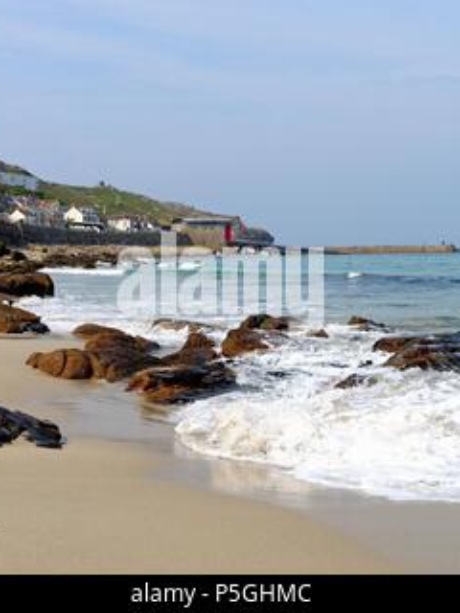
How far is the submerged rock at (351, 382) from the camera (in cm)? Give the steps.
Endpoints: (334, 384), (368, 377)
True size ≈ 41.7 cm
Apparent size = √((368 − 334)² + (384 − 377)²) = 35 px
Focal length ≈ 890 px
Distance from the camera = focal length × true size / apparent size = 890 × 41.7 / 35 = 1060.4 cm
